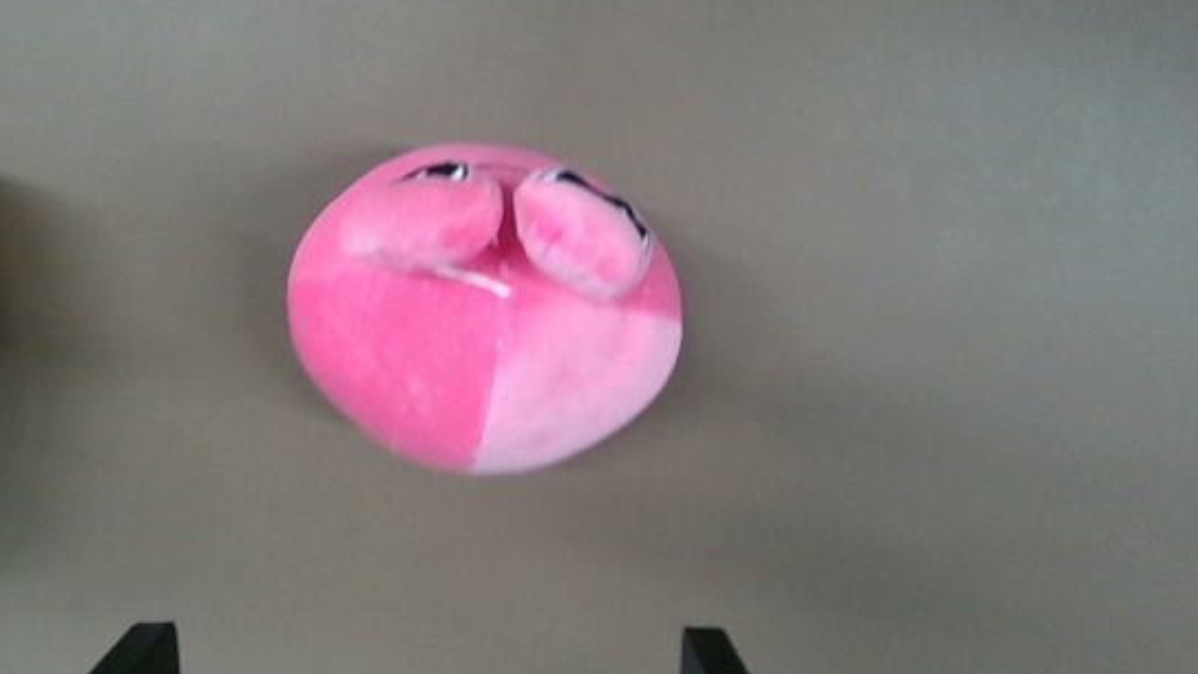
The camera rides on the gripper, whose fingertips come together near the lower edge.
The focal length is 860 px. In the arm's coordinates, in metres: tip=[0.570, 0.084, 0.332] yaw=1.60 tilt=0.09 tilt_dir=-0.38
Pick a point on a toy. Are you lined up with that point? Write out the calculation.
Toy: at (487, 301)
Where the gripper would land: (482, 387)
Gap right in the image ≈ 0.003 m
Gap up in the image ≈ 0.037 m
Image right, in the arm's axes = (cos(yaw), sin(yaw)) = (cos(1.60), sin(1.60)) = (-0.029, 1.000)
Image up, in the arm's axes = (-sin(yaw), cos(yaw)) = (-1.000, -0.029)
Move = gap right × image right + gap up × image up = 0.003 × (-0.029, 1.000) + 0.037 × (-1.000, -0.029) = (-0.037, 0.002) m
Target = tip + move = (0.570, 0.084) + (-0.037, 0.002) = (0.533, 0.086) m
Length of the move = √((-0.037)² + 0.002²) = 0.037 m
Lined up (within 0.02 m)? 0.037 ≥ 0.02, so no
